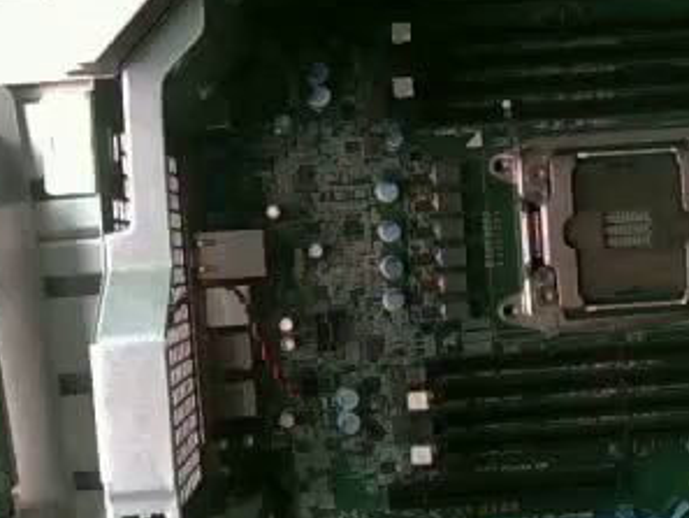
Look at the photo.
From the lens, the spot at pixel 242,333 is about 0.34 m away.
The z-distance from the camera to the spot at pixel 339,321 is 0.35 m.
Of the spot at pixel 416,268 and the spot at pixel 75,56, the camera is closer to the spot at pixel 75,56.
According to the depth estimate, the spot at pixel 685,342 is 0.35 m from the camera.
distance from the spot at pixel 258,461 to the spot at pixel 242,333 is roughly 0.05 m
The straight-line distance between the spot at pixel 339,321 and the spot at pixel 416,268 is 0.04 m.
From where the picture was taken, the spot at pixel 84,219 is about 0.37 m away.
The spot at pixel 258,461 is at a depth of 0.35 m.
